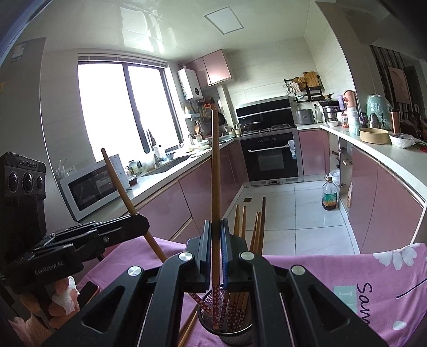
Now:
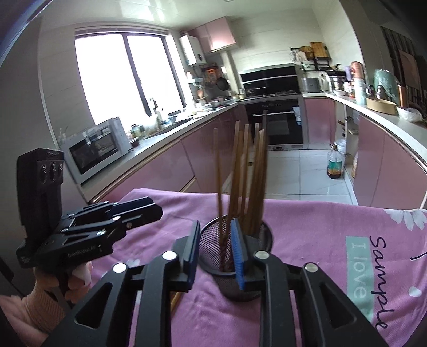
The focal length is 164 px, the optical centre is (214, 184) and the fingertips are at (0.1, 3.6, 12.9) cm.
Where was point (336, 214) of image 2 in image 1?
[325, 265]
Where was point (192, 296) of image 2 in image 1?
[195, 342]
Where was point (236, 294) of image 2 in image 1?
[234, 342]
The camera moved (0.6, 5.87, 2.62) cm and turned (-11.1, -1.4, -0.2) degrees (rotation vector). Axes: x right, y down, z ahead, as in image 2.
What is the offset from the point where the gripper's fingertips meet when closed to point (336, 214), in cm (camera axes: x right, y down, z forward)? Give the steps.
Same point in image 1: (325, 265)
Lens distortion: too large to triangulate
Depth by eye ≈ 23.1 cm
Right of the camera ≈ 21.9 cm
Down from the camera ≈ 5.4 cm
From the fingertips = (right, down, depth) - fingertips = (21.9, 5.4, 23.1) - (0.1, 3.6, 12.9) = (21.8, 1.8, 10.2) cm
Between the fingers? no
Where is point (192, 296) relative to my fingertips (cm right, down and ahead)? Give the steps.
Same point in image 1: (195, 342)
Lens distortion: too large to triangulate
Depth by eye ≈ 19.9 cm
Right of the camera ≈ -3.3 cm
Down from the camera ≈ 16.4 cm
From the fingertips = (right, down, depth) - fingertips = (-3.3, 16.4, 19.9) - (0.1, 3.6, 12.9) = (-3.4, 12.8, 7.0) cm
Between the fingers? no
